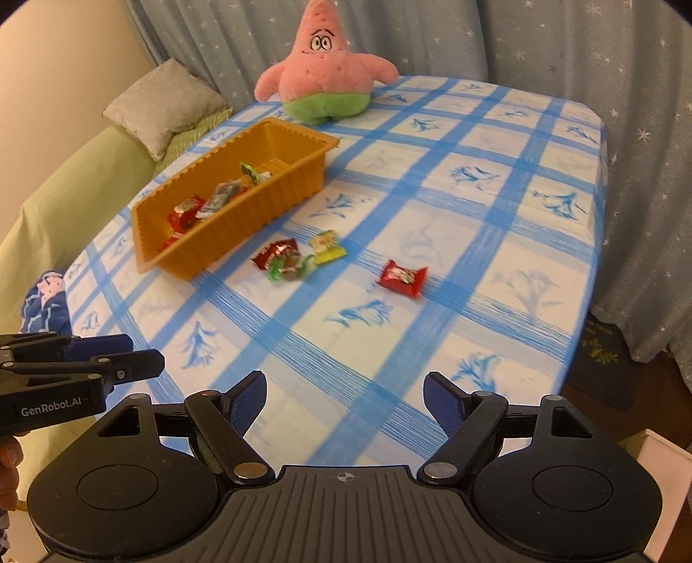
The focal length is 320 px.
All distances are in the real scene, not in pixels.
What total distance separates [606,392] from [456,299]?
3.116ft

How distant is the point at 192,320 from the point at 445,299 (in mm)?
258

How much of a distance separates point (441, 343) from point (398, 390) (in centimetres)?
5.0

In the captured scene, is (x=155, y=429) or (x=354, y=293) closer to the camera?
(x=155, y=429)

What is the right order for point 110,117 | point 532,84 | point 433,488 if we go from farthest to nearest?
point 110,117 → point 532,84 → point 433,488

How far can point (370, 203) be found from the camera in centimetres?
36.2

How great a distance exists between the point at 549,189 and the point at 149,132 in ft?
4.54

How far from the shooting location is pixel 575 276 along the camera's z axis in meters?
0.24

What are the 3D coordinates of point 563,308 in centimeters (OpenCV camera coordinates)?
(18.2, 0.7, 22.6)

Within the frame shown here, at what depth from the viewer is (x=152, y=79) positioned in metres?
1.01

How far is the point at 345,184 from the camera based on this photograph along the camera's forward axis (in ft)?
1.30

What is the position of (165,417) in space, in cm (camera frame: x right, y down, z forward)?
(-5.1, 3.3, 7.7)

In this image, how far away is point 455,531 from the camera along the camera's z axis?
40 mm

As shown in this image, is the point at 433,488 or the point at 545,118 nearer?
the point at 433,488

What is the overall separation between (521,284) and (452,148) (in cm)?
24.0

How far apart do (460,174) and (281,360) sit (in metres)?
0.29

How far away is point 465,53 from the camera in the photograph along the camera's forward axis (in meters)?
0.51

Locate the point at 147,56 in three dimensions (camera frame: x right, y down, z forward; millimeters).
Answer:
(-1037, -1269, 1080)

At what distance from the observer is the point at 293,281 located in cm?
32.0

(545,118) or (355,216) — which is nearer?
(355,216)

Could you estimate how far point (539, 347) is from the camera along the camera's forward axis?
0.21 m

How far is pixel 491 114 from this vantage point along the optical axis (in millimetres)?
434

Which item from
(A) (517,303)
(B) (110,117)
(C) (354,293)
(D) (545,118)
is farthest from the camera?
(B) (110,117)
